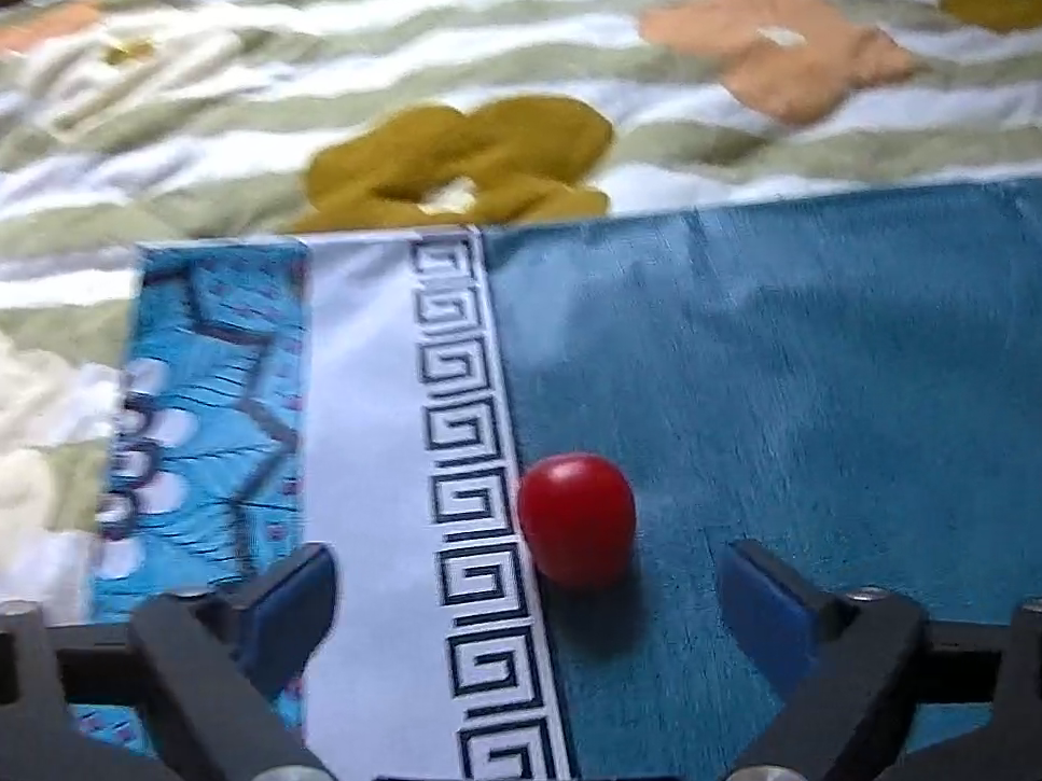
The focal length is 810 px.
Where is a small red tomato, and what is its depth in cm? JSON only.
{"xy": [577, 517], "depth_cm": 19.6}
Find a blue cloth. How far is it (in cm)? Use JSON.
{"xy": [867, 361], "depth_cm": 25.1}
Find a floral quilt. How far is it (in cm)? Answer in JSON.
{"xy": [490, 59], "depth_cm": 73.1}
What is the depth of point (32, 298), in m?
0.58
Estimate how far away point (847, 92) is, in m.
0.71
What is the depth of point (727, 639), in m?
0.20
